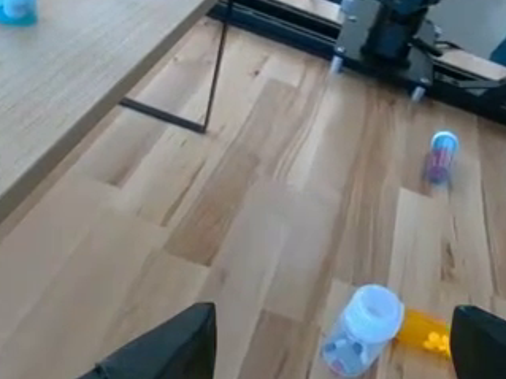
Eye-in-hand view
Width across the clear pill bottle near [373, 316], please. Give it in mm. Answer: 32
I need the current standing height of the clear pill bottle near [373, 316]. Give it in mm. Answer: 61
